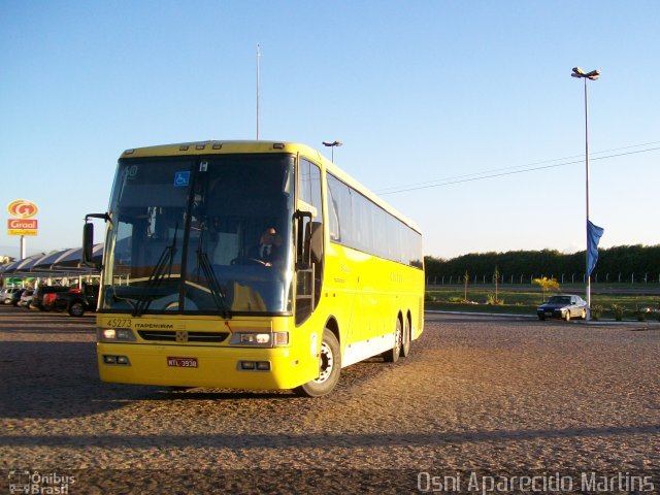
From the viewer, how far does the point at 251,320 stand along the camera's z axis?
8.77 metres

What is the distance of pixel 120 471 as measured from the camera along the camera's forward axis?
6.39 meters

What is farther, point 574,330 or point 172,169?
point 574,330

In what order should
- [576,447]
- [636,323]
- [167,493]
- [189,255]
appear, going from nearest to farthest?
[167,493] → [576,447] → [189,255] → [636,323]

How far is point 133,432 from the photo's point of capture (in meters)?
8.12

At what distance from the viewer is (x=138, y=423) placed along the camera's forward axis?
28.5 feet

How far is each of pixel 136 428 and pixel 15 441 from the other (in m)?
1.30

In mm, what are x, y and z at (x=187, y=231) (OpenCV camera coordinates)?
(-1766, -198, 9164)

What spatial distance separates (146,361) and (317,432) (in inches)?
93.0

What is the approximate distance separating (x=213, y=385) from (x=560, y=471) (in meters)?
4.20

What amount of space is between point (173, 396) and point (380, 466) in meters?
5.06

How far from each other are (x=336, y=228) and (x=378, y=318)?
342 centimetres

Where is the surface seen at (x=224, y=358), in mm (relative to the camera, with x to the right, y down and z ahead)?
(-1252, 1313, 8781)

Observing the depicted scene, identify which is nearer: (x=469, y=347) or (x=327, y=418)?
(x=327, y=418)

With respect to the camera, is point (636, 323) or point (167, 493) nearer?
point (167, 493)

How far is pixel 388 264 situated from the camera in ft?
50.9

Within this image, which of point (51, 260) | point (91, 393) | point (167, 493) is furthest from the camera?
point (51, 260)

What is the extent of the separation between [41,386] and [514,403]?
7.34 m

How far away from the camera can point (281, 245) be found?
9.02 m

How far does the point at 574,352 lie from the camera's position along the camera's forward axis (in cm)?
1944

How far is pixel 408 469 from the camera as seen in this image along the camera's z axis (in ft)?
21.5

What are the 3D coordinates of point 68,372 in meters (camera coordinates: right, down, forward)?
(-4.85, 2.32, 13.74)

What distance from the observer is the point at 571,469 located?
6609mm
